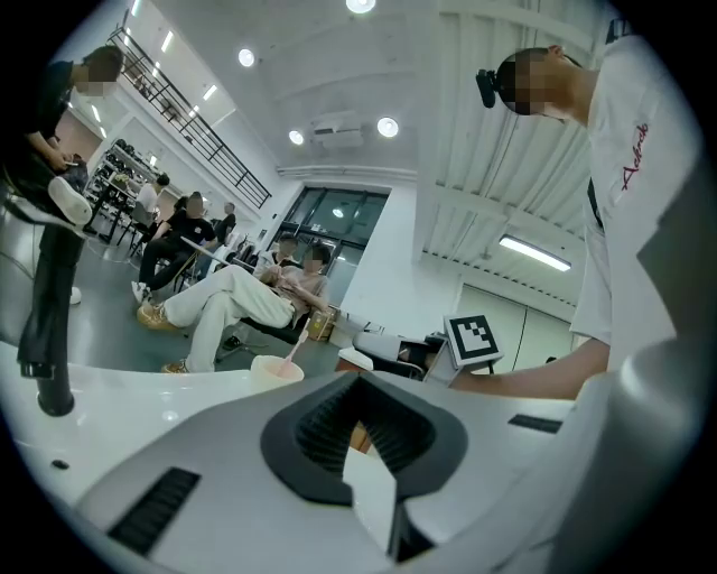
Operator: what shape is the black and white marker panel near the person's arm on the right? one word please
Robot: square
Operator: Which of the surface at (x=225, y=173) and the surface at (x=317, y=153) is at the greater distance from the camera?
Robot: surface at (x=317, y=153)
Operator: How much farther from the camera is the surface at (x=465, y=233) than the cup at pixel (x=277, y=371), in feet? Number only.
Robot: 7.1
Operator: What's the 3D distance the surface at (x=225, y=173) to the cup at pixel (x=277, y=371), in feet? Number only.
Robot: 20.3
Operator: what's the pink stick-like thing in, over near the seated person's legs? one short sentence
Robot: the pink stick is in a pale cup.
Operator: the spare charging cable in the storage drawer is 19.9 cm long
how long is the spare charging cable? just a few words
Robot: 19.9 cm long
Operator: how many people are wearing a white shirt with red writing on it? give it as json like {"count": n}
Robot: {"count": 1}
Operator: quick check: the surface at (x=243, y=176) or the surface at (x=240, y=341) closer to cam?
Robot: surface at (x=240, y=341)
